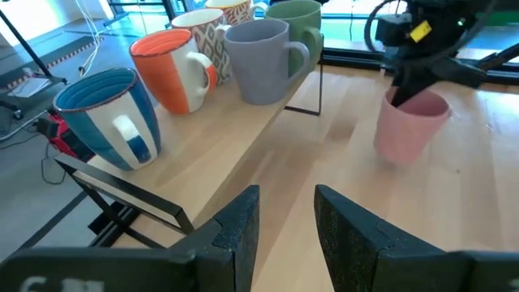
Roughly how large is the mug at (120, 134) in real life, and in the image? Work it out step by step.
True size ~ 12.1 cm
Edge pixels: (88, 77), (139, 168)
Apparent size = sqrt((139 - 88)**2 + (168 - 77)**2) = 104 px
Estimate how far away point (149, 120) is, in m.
0.30
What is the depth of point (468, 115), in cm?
53.5
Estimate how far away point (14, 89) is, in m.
2.88
